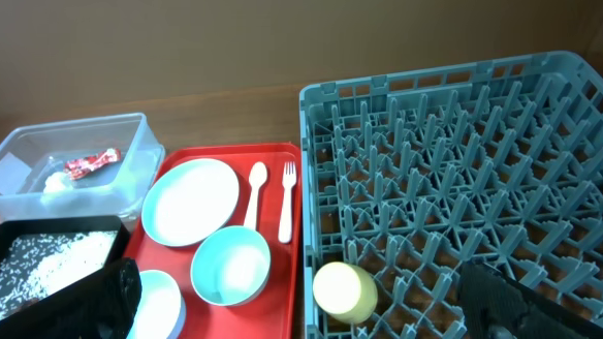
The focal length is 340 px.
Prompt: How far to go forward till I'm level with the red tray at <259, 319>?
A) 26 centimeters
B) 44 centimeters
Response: A)

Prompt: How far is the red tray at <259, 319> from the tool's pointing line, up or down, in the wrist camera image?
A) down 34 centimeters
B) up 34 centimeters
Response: A)

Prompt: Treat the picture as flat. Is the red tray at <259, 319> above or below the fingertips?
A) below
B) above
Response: A)

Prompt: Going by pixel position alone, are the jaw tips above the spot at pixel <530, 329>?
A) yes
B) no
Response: A)

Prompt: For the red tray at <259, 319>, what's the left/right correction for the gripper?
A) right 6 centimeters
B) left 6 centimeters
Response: B)

